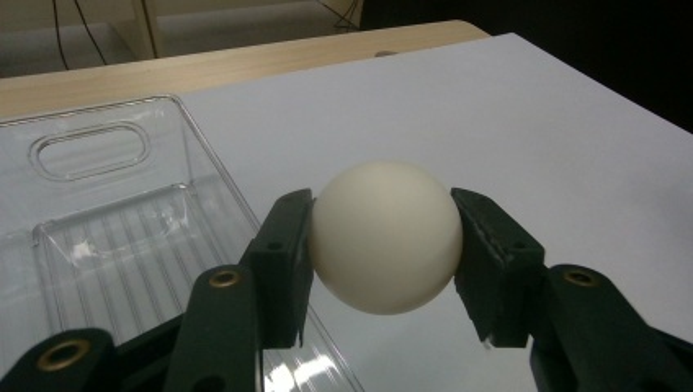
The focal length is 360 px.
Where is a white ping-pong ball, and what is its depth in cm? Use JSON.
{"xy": [386, 224], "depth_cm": 7.0}
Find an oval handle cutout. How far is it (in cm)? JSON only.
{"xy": [77, 154], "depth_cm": 19.8}
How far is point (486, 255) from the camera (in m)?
0.07
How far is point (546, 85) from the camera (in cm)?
47.2
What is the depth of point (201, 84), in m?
0.37
